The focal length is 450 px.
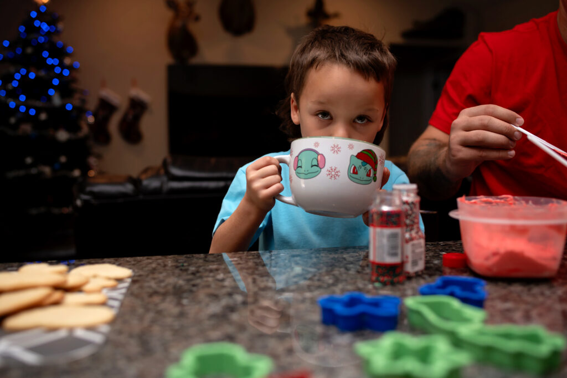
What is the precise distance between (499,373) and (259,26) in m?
5.81

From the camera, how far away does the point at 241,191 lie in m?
1.07

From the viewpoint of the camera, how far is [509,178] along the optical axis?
1181mm

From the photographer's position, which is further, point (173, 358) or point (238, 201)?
point (238, 201)

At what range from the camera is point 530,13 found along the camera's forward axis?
5.30 m

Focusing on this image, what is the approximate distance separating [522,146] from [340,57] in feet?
1.76

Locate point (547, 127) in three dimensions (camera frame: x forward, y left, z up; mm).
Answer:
(1124, -666, 156)

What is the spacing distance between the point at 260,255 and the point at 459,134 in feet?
1.52

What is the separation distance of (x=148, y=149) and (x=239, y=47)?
5.71 ft

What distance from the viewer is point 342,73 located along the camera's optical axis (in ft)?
3.06

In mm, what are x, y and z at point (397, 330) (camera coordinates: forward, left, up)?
(465, -119, -147)

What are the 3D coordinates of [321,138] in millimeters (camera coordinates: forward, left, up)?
(683, -58, 77)

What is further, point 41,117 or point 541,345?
point 41,117

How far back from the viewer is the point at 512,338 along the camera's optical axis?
41cm

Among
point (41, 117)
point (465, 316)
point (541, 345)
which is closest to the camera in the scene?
point (541, 345)

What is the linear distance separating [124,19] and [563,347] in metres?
5.96

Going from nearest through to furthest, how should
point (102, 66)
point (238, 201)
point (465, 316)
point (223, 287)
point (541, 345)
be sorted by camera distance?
point (541, 345), point (465, 316), point (223, 287), point (238, 201), point (102, 66)

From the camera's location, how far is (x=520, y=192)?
1.17 meters

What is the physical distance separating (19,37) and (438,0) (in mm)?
5194

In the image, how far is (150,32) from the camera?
18.1 ft

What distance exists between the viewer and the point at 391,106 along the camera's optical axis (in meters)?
6.05

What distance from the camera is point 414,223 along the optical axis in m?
0.63

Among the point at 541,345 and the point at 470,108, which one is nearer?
the point at 541,345
